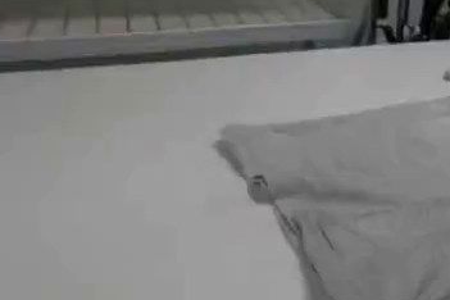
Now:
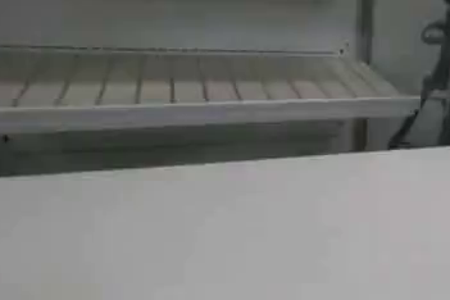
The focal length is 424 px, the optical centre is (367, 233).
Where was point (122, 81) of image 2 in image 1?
[82, 16]
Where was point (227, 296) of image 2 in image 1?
[167, 124]
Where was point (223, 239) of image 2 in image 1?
[166, 99]
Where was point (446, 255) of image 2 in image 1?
[319, 102]
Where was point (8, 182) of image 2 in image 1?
[8, 74]
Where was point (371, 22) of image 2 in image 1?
out of view
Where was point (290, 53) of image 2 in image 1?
out of view
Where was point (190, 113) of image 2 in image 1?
[146, 40]
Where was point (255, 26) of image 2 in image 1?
out of view
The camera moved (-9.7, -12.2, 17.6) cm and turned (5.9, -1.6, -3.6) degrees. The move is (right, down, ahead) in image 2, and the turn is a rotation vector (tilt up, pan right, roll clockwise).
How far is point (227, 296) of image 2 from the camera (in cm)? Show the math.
In image 1: (167, 124)
Lens distortion: small
With the camera's turn undone = (167, 124) rotated by (-5.9, 1.6, 3.6) degrees = (191, 159)
Disparity in y = 159 − 296 = -137 px
Pixels from centre = 159 − 233 = -74 px
Depth = (focal length × move down − pixels from centre × move ahead) ÷ disparity = (424 × (-12.2) − (-74) × 17.6) ÷ (-137) = (-5172.8 − (-1302.4)) ÷ (-137) = -3870.4 ÷ (-137) = 28.3 cm
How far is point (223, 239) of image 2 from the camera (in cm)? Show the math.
In image 1: (166, 99)
Lens distortion: small
With the camera's turn undone = (166, 99) rotated by (-5.9, 1.6, 3.6) degrees = (193, 136)
Disparity in y = 136 − 239 = -103 px
Pixels from centre = 136 − 233 = -97 px
Depth = (focal length × move down − pixels from centre × move ahead) ÷ disparity = (424 × (-12.2) − (-97) × 17.6) ÷ (-103) = (-5172.8 − (-1707.2)) ÷ (-103) = -3465.6 ÷ (-103) = 33.6 cm
